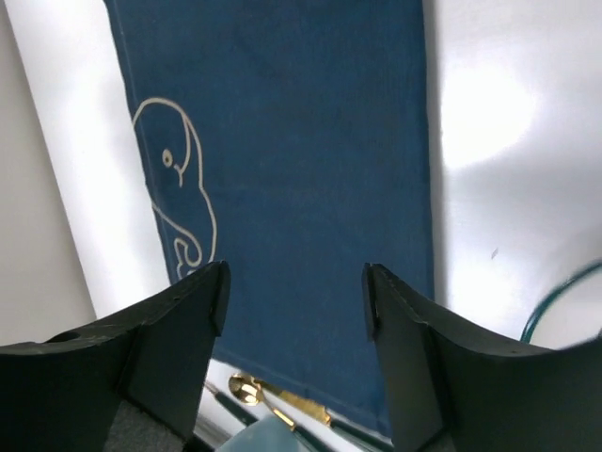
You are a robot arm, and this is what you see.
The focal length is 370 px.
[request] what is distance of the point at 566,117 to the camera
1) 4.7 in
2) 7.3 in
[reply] 2) 7.3 in
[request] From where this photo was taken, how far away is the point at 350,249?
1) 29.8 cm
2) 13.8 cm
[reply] 1) 29.8 cm
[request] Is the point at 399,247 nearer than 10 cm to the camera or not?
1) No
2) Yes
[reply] 1) No
